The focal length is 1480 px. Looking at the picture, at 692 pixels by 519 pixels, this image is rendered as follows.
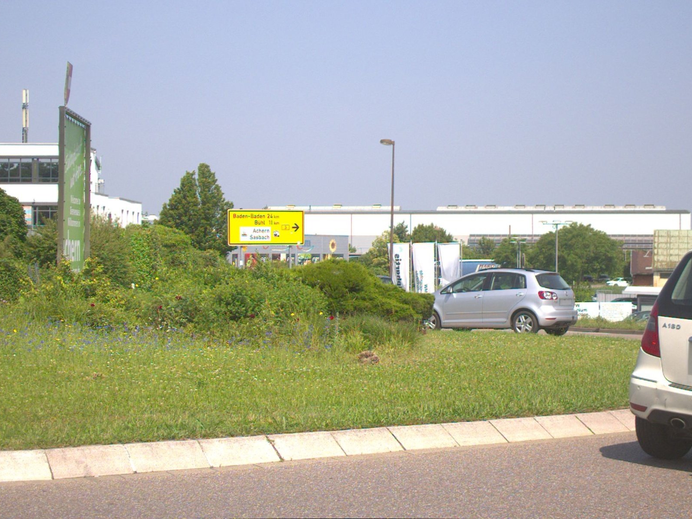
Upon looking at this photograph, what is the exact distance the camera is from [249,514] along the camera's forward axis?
7919mm

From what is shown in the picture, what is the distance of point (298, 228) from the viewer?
46.4m

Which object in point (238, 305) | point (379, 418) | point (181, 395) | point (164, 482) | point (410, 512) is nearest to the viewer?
point (410, 512)

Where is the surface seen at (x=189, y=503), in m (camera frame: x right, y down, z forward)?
(-0.87, 1.35, 8.27)

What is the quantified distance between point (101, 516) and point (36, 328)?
7.58m

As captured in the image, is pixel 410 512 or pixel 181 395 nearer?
pixel 410 512

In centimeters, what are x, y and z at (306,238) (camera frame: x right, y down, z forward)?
(-124, -67, 4655)

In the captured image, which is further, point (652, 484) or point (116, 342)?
point (116, 342)

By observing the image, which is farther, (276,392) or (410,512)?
(276,392)

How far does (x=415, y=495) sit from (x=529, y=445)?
243 cm

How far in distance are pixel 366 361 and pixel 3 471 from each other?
7.24 m

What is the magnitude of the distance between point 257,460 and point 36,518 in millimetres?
2147

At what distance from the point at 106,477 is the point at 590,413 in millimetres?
4547

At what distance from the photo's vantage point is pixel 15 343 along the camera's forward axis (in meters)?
14.1

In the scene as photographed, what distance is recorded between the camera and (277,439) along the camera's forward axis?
987 cm

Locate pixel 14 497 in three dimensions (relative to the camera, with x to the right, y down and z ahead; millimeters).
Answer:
(-1860, 1325, 8310)

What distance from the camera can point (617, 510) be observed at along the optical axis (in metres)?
8.38

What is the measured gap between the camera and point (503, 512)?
819 cm

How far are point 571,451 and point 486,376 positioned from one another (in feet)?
12.8

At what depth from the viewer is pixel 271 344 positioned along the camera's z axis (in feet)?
52.8

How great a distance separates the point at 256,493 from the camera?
8.53 metres

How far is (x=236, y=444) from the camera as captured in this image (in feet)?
31.7

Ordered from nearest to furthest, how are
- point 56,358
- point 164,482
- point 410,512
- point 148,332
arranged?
point 410,512, point 164,482, point 56,358, point 148,332
